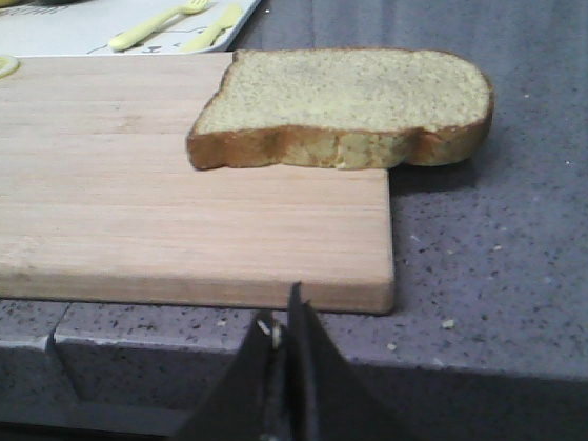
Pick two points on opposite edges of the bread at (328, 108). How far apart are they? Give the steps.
True span: about 13.9 cm
Edge pixels: (202, 109), (492, 108)
Apparent span = sqrt((492 - 202)^2 + (109 - 108)^2) = 290 px
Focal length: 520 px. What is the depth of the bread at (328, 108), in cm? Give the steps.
Depth = focal length * true span / apparent span = 520 * 13.9 / 290 = 24.9 cm
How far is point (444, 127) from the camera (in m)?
0.23
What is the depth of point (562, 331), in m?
0.17
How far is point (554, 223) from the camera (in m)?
0.22
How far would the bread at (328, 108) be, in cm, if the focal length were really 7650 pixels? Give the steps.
Depth = focal length * true span / apparent span = 7650 * 13.9 / 290 = 366.7 cm
